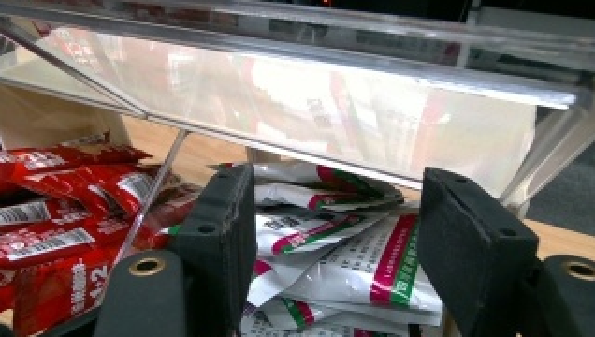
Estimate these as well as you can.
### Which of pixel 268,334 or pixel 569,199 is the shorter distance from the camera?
pixel 268,334

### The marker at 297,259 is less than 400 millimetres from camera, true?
There isn't a marker in this view.

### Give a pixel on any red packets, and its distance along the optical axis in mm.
29,233, 165 millimetres

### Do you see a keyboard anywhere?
no

